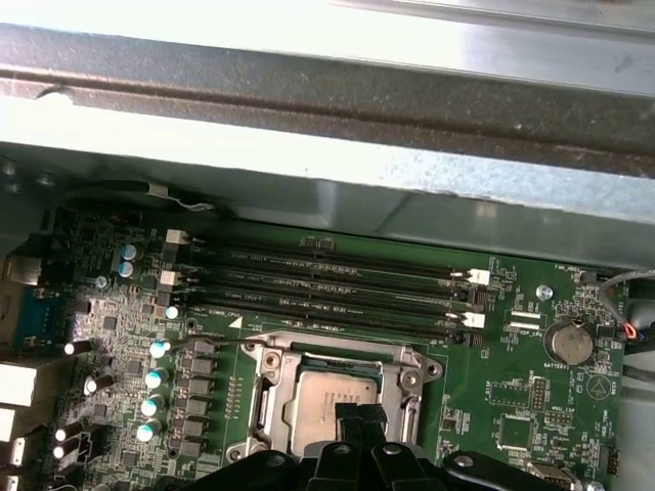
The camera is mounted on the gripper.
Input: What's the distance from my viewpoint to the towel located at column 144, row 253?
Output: This photo doesn't show any towel.
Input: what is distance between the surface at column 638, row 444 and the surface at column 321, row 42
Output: 0.287 m.
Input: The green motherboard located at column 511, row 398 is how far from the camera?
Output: 0.204 m.
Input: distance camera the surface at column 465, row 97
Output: 0.061 m.
